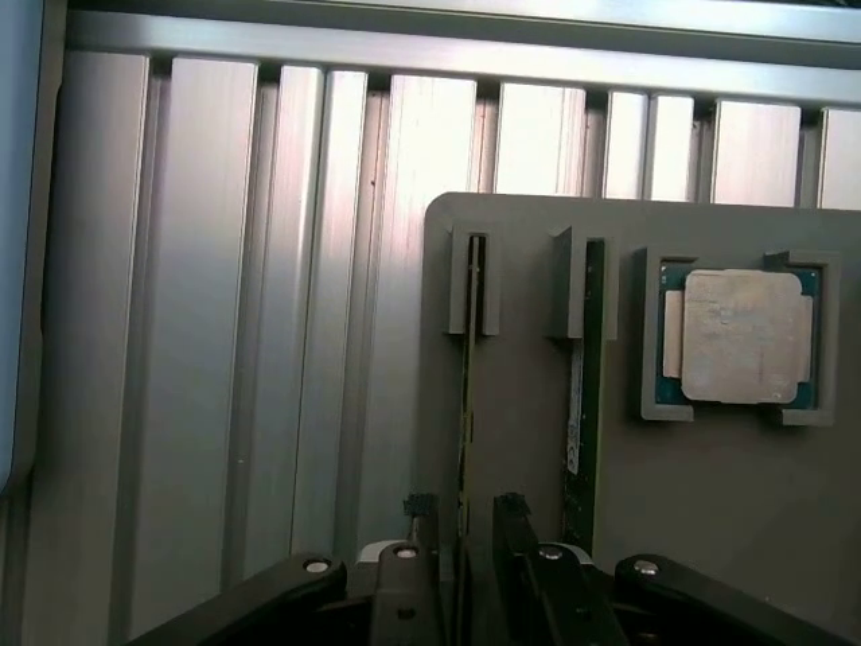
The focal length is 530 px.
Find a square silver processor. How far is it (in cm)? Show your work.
Pixel: (745, 319)
Opposite edges: (746, 271), (746, 403)
Apparent span = 403 − 271 = 132 px
True span ≈ 4.3 cm
Distance from the camera = focal length × true span / apparent span = 530 × 4.3 / 132 = 17.3 cm
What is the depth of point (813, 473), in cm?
18.3
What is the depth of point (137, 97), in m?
0.190
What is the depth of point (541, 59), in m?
0.192
